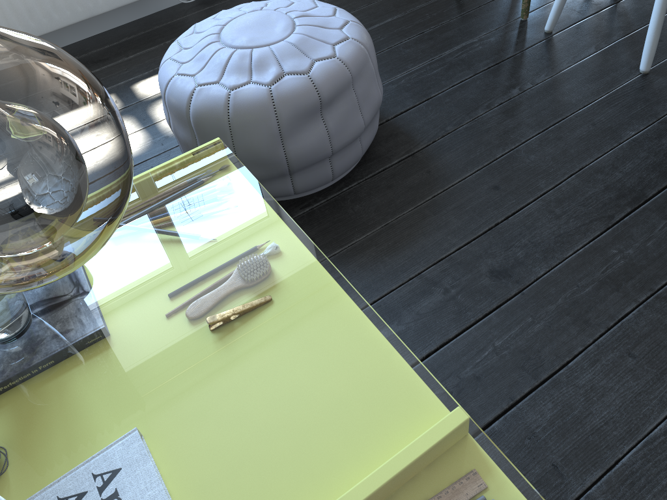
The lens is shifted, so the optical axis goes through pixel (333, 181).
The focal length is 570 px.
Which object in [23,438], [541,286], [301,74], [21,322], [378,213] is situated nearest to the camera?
[21,322]

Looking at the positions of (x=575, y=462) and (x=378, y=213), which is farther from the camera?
(x=378, y=213)

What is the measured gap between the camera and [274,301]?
10.5 m

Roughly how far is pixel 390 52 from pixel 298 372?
9.14m

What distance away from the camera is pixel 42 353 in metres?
10.1

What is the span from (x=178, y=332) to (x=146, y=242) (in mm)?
1752

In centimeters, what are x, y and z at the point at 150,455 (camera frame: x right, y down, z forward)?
(-317, 474, 993)

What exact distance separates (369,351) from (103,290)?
16.3ft

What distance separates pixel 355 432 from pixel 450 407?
171cm

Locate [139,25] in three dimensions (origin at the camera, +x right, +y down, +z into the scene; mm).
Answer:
(-848, -683, 2510)

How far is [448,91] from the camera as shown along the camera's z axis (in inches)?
72.9

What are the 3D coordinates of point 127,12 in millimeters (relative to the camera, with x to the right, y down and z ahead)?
(-907, -746, 2523)

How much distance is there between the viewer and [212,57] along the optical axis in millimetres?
1440

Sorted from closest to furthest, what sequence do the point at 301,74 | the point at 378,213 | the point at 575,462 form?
the point at 575,462, the point at 301,74, the point at 378,213

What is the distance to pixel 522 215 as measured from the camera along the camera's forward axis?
1421mm

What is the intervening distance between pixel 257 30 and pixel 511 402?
1.06 meters

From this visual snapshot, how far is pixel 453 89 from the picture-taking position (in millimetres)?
1855

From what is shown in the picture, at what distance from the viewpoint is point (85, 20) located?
2.44m

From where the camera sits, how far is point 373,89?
151cm

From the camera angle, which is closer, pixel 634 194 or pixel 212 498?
pixel 634 194

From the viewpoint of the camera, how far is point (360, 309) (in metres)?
10.3

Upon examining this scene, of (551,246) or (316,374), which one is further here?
(316,374)

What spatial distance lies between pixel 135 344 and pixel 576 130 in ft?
33.6
